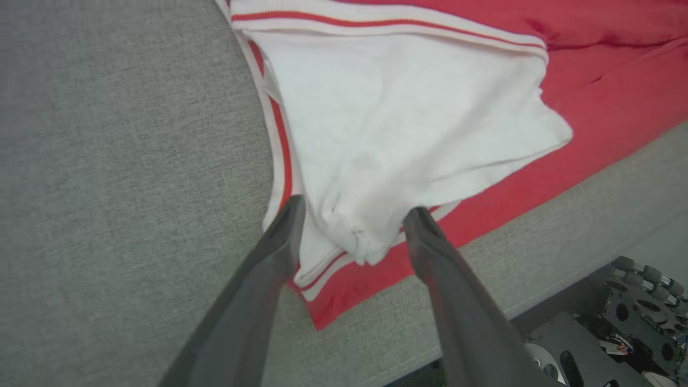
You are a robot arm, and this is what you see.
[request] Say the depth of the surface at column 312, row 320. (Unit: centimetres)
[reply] 12.0cm
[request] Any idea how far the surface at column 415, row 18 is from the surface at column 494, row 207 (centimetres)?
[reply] 10.7cm
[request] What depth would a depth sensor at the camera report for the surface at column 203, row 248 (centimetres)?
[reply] 11.4cm
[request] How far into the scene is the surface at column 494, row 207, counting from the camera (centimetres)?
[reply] 13.9cm
